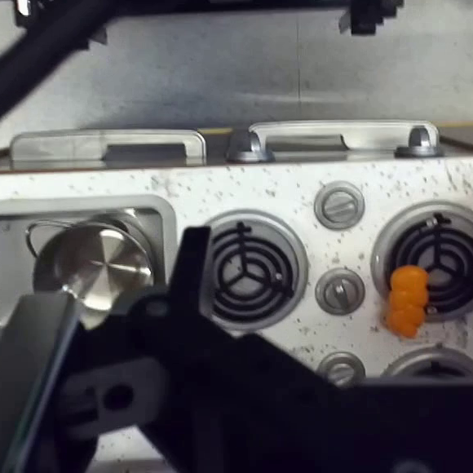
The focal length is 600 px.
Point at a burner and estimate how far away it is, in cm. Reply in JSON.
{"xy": [436, 237], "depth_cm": 65.1}
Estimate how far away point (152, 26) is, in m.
1.21
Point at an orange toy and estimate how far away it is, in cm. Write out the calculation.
Position in the image: (408, 296)
Edges: (402, 336), (413, 266)
Span in pixels = sqrt((413 - 402)^2 + (336 - 266)^2) = 71 px
Actual span: about 7.9 cm
Depth = focal length * actual span / span in pixels = 600 * 7.9 / 71 = 66.8 cm
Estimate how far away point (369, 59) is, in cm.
122.5
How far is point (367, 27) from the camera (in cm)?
52.2
